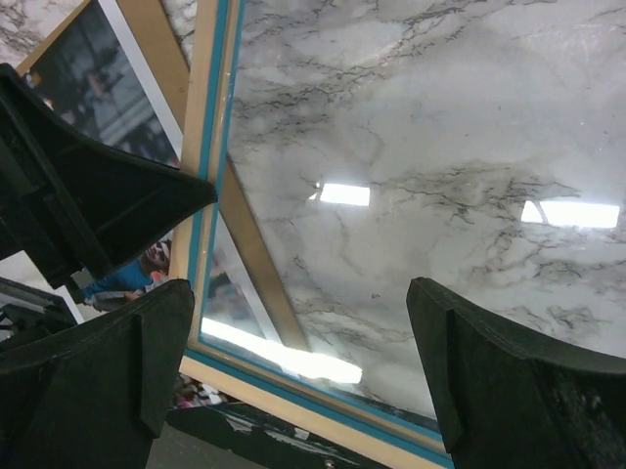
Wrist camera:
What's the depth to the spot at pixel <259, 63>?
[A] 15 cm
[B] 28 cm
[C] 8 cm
B
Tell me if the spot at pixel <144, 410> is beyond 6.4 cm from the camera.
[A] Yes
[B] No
A
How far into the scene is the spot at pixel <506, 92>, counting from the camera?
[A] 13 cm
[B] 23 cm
B
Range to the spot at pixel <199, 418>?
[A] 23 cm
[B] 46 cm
B
